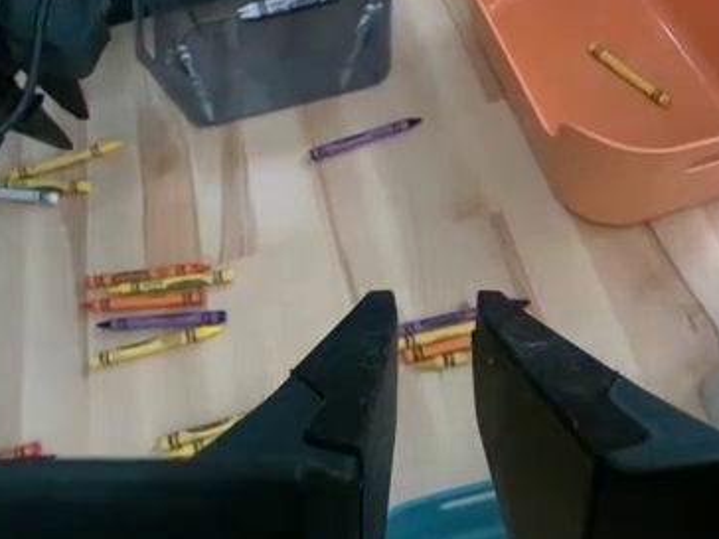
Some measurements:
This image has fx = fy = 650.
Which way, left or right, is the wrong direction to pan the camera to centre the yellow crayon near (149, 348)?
Right.
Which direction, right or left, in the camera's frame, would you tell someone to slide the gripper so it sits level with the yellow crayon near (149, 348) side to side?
Left.
